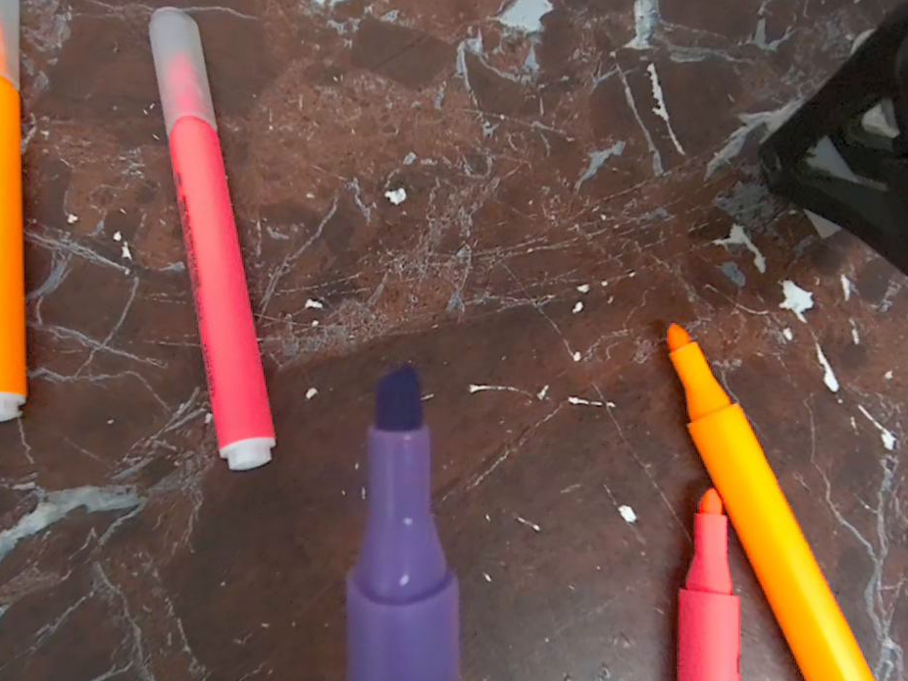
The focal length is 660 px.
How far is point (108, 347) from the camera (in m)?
0.198
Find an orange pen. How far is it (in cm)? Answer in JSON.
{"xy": [813, 622], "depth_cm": 17.3}
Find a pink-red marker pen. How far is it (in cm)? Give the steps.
Location: (230, 352)
Edges: (170, 8), (251, 468)
Size in pixels = √((251 − 170)² + (468 − 8)²) = 467 px
Real size ≈ 13.6 cm
Distance = focal length × real size / size in pixels = 660 × 13.6 / 467 = 19.2 cm
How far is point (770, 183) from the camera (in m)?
0.206
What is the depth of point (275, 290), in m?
0.202
